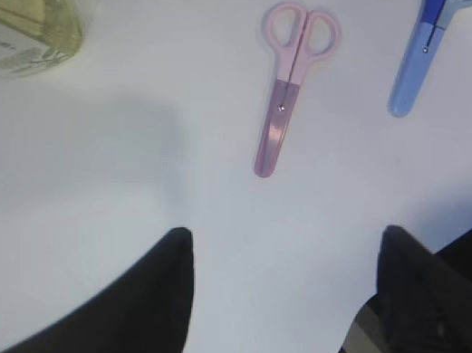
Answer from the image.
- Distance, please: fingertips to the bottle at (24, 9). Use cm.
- 18.3 cm.
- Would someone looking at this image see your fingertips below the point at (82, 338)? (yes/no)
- No.
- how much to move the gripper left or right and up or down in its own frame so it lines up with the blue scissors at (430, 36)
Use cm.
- Right: 10.4 cm, up: 2.8 cm.
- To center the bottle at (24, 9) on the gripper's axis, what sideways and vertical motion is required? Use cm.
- Left: 12.5 cm, up: 5.4 cm.
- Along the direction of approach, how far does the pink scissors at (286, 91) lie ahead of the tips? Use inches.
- 7.8 in.
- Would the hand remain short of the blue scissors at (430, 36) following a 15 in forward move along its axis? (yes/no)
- No.
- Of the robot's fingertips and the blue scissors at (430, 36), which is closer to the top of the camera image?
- The blue scissors at (430, 36).
